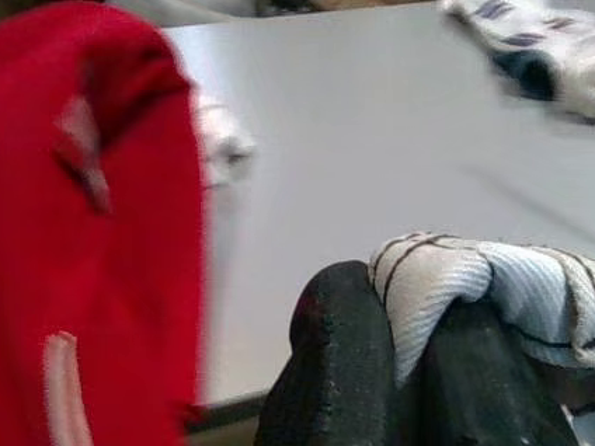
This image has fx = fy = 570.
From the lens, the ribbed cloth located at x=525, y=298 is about 7.3 centimetres away.
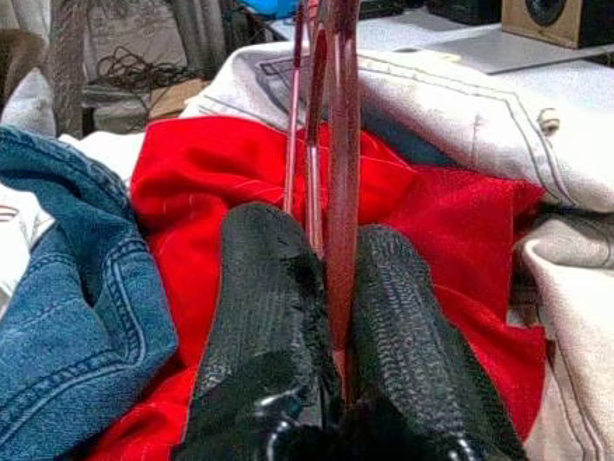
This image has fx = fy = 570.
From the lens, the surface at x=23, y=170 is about 28.3 centimetres away.
